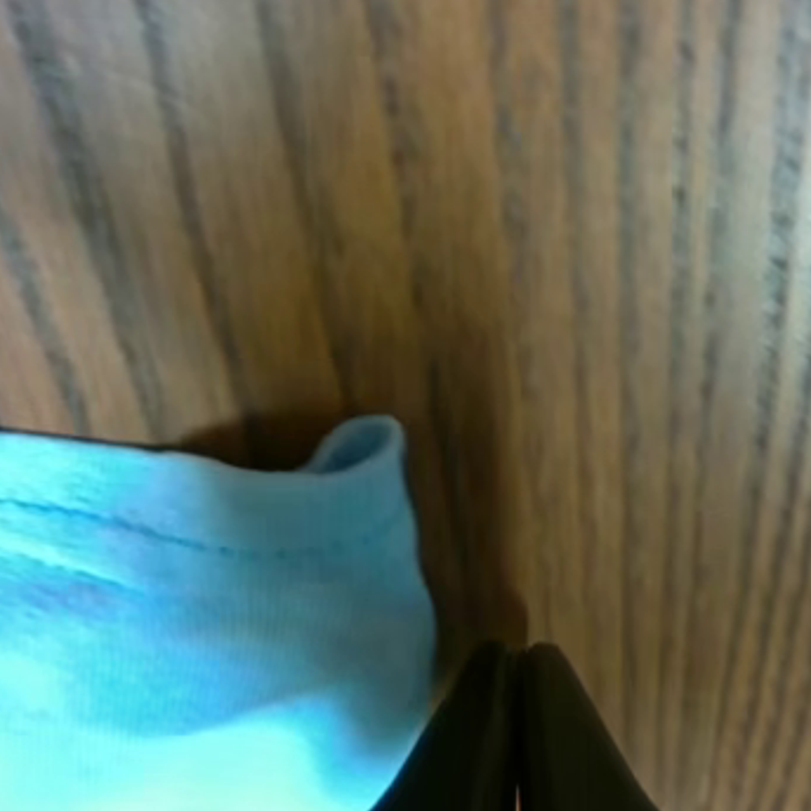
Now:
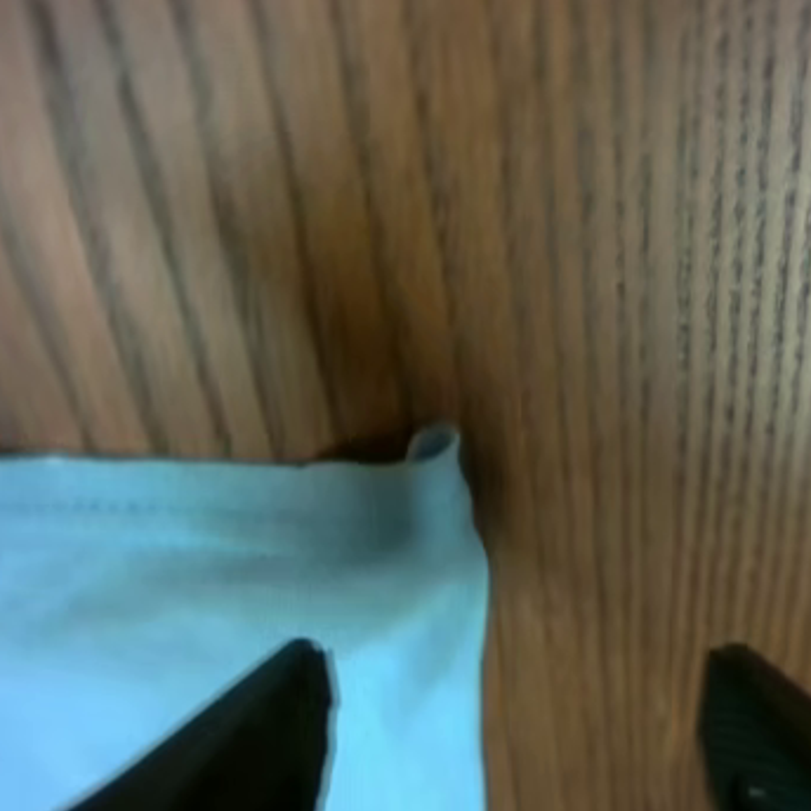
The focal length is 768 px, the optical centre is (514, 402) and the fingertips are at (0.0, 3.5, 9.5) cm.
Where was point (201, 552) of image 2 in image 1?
[13, 564]
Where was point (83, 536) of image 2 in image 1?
out of view
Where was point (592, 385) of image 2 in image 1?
[629, 347]
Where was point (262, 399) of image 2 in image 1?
[128, 349]
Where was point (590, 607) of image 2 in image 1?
[613, 662]
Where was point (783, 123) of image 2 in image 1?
out of view
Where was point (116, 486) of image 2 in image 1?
out of view
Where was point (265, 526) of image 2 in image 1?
[105, 537]
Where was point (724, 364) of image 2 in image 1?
out of view
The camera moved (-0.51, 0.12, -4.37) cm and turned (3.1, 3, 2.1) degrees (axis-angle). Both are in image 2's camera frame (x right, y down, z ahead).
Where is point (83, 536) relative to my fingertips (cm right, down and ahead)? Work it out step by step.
Match in image 1: out of view, so can't triangulate
Depth ≈ 13.1 cm
Right of the camera = (x - centre x) * depth / focal length = (83 - 514) * 13.1 / 768 = -7.4 cm
Down from the camera = (y - centre y) * depth / focal length = (536 - 402) * 13.1 / 768 = 2.3 cm
From the fingertips = (right, down, depth) - fingertips = (-7.4, 2.3, 13.1) - (0.0, 3.5, 9.5) = (-7.4, -1.2, 3.6) cm
If I closed now, would that point be between the fingertips? no
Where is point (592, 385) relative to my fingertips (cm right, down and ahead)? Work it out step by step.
Match in image 1: (629, 347)
Lens distortion: small
Without the rotation = (629, 347) rotated by (-3.1, -3, -2.1) degrees = (587, 385)
Parallax in x = 587 - 592 = -5 px, too small to triangulate
Depth ≈ 12.7 cm
Right of the camera = (x - centre x) * depth / focal length = (592 - 514) * 12.7 / 768 = 1.3 cm
Down from the camera = (y - centre y) * depth / focal length = (385 - 402) * 12.7 / 768 = -0.3 cm
From the fingertips = (right, down, depth) - fingertips = (1.3, -0.3, 12.7) - (0.0, 3.5, 9.5) = (1.3, -3.8, 3.2) cm
If I closed now, would that point be between the fingertips? no
